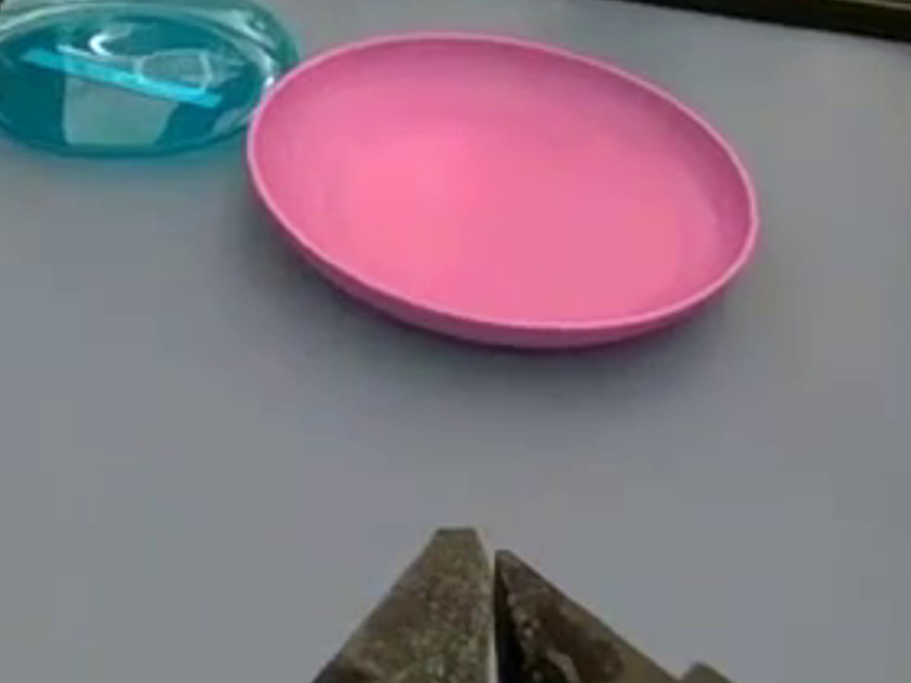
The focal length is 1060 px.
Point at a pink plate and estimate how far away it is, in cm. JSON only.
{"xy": [505, 190], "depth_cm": 42.1}
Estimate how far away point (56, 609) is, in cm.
27.1
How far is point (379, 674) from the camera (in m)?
0.07
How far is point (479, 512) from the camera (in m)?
0.31
